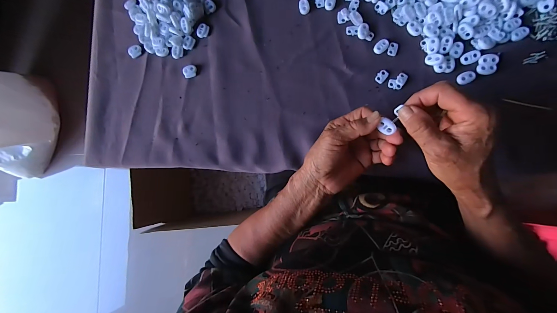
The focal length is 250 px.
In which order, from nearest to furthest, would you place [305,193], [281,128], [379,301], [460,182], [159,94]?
[379,301] < [460,182] < [305,193] < [281,128] < [159,94]

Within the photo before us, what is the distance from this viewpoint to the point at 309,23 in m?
0.370

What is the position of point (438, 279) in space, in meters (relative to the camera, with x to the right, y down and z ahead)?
(0.141, 0.108, 0.217)

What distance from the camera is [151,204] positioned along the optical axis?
692 mm

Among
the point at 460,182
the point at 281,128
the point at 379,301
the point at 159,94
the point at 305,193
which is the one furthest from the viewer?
the point at 159,94

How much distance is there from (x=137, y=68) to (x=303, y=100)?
28.1 centimetres

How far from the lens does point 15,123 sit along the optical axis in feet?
3.053

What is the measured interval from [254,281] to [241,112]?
0.765 ft

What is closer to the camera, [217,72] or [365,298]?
[365,298]

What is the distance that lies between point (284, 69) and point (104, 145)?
12.70 inches

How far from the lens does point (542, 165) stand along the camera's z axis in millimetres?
311

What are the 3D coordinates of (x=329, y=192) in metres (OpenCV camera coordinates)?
(0.061, 0.044, 0.295)

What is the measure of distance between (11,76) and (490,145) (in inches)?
60.19

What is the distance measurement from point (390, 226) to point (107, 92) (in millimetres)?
476

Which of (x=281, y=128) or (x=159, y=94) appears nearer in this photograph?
(x=281, y=128)

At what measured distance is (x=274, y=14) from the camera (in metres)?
0.378

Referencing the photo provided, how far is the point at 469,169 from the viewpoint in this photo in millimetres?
219

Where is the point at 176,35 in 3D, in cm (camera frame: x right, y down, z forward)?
(-16.2, -19.3, 39.2)

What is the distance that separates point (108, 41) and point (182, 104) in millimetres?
179

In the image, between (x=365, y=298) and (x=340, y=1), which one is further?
(x=340, y=1)

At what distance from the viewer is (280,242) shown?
12.59 inches

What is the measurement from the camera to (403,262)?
237 millimetres

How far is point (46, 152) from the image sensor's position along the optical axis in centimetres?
102.4
